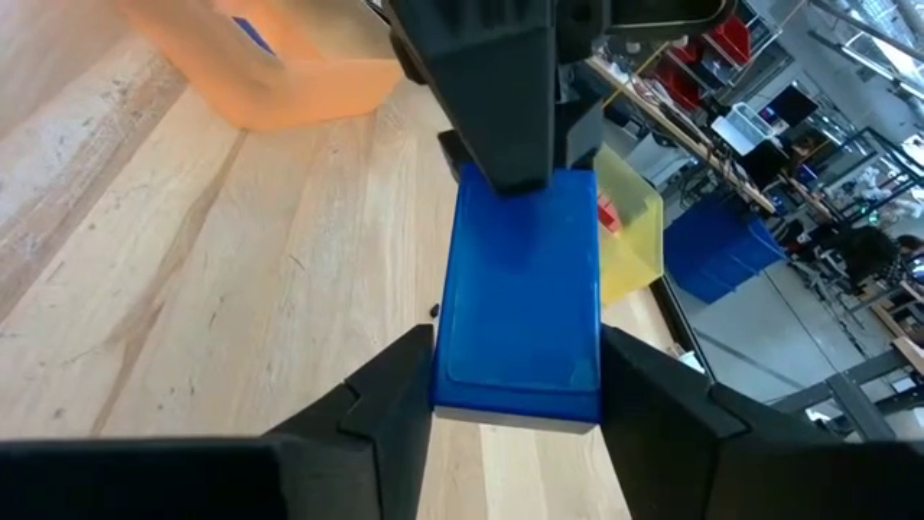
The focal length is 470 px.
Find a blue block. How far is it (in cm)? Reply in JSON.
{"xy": [517, 338], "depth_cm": 9.6}
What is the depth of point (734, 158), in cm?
277.3
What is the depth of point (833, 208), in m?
4.747
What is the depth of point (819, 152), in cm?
479.6
